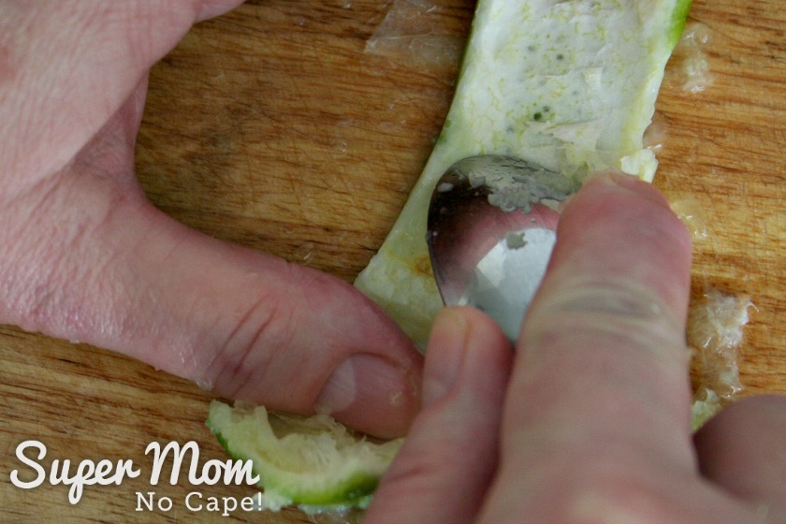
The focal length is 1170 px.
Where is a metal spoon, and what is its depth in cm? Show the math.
Position in the image: (494, 234)
Endpoints: (481, 309), (507, 157)
Size in pixels = sqrt((507 - 481)^2 + (309 - 157)^2) = 154 px
Real size ≈ 2.6 cm
Distance = focal length * real size / size in pixels = 1170 * 2.6 / 154 = 19.8 cm
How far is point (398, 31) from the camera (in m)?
0.227
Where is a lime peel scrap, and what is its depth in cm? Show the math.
Position in the image: (302, 457)
Endpoints: (207, 423), (377, 481)
Size in pixels = sqrt((377 - 207)^2 + (481 - 423)^2) = 180 px
Real size ≈ 3.0 cm
Distance = focal length * real size / size in pixels = 1170 * 3.0 / 180 = 19.5 cm
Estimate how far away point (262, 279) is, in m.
0.211
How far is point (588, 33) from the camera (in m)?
0.226
